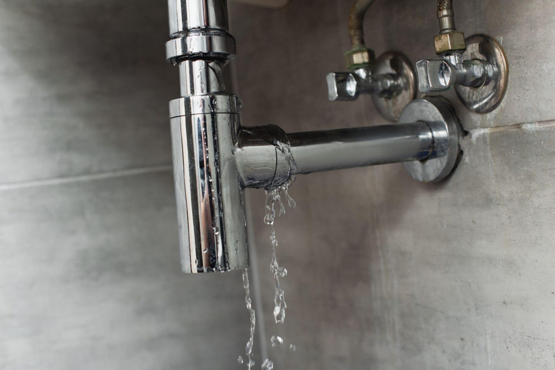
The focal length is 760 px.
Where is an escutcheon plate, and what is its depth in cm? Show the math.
Location: (441, 138)
Edge pixels: (431, 97), (438, 180)
Span in the image = √((438 − 431)² + (180 − 97)²) = 83 px
Actual span ≈ 7.2 cm
Depth = focal length × actual span / span in the image = 760 × 7.2 / 83 = 65.9 cm
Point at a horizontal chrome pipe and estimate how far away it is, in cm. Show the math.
Location: (327, 150)
Edge pixels: (237, 160), (432, 138)
Span in the image = √((432 − 237)² + (160 − 138)²) = 196 px
Actual span ≈ 15.5 cm
Depth = focal length × actual span / span in the image = 760 × 15.5 / 196 = 60.1 cm
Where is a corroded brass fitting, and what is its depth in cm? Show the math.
Location: (448, 31)
Edge pixels: (443, 1), (450, 51)
Span in the image = √((450 − 443)² + (51 − 1)²) = 50 px
Actual span ≈ 4.0 cm
Depth = focal length × actual span / span in the image = 760 × 4.0 / 50 = 60.8 cm
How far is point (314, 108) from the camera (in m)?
0.839
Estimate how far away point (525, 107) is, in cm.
60.1
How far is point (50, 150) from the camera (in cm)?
82.8
